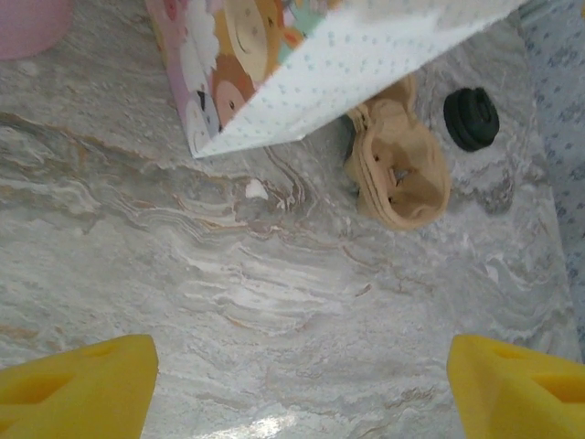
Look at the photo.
The distance from the round black plastic lid seen at <473, 120> to the grey marbled counter seen at <275, 275> is 34.4 centimetres.
Point <498, 218> lies at a distance from point <396, 304> of about 25.1 centimetres.
Checking the grey marbled counter seen at <275, 275> against the round black plastic lid seen at <473, 120>, the farther from the camera turns out to be the round black plastic lid.
Judging by eye, point <523, 117> is 61.7 centimetres from the camera.
Judging by eye, point <396, 304> is 38.1 centimetres from the camera.
